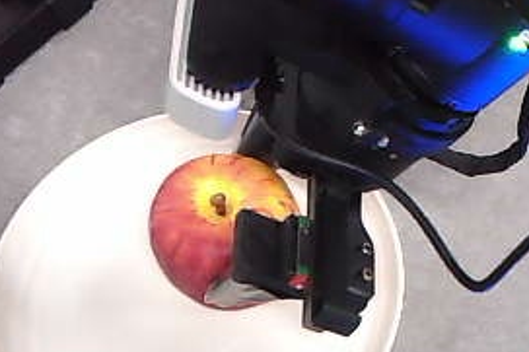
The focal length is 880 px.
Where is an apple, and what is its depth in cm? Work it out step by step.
Location: (195, 207)
Edge pixels: (184, 293), (247, 157)
Size in the image = sqrt((247 - 184)^2 + (293 - 157)^2) = 150 px
Real size: about 6.0 cm
Depth = focal length * real size / size in the image = 880 * 6.0 / 150 = 35.2 cm
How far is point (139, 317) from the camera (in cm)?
43.8
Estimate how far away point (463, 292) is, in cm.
45.1
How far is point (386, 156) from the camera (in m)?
0.309
